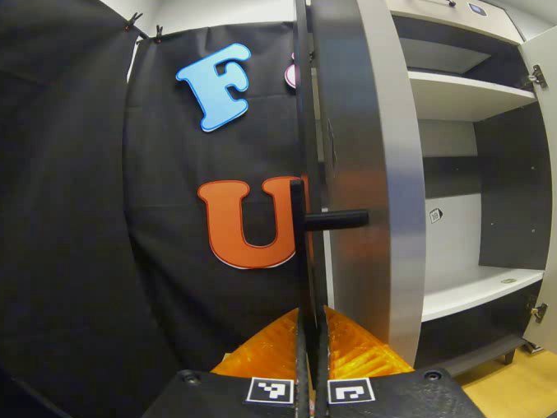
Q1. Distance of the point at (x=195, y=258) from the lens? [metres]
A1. about 0.749 m

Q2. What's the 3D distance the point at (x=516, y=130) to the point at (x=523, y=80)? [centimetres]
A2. about 13.8 cm

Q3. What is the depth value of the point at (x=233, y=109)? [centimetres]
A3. about 73.4 cm

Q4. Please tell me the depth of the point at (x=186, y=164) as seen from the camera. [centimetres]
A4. about 73.6 cm

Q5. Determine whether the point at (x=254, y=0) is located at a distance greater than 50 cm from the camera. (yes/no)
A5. yes

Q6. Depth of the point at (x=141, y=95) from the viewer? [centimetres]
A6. about 71.1 cm

